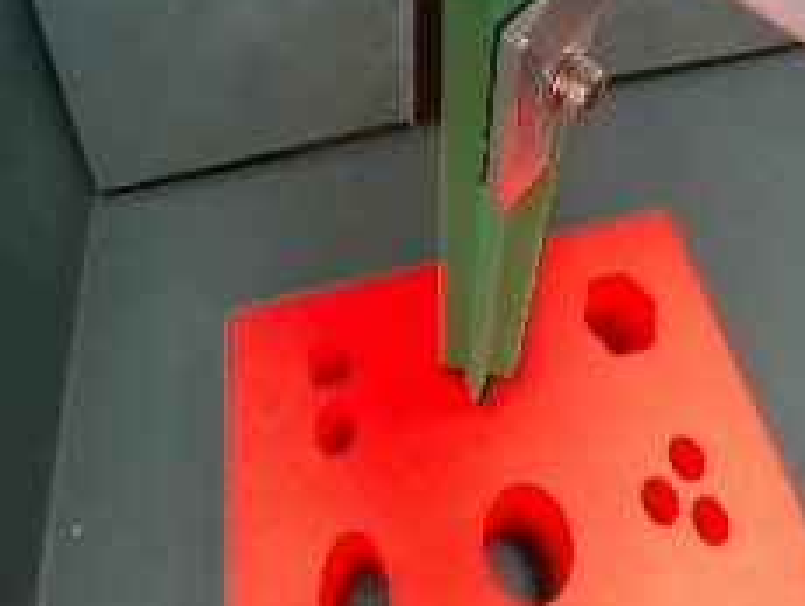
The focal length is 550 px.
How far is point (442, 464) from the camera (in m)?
0.229
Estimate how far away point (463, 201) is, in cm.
16.7
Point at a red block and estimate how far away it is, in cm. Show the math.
Location: (628, 446)
Edge pixels: (229, 450), (771, 450)
Apparent size = 771 - 229 = 542 px
Actual size ≈ 23.0 cm
Depth = focal length × actual size / apparent size = 550 × 23.0 / 542 = 23.3 cm
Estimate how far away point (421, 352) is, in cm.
25.4
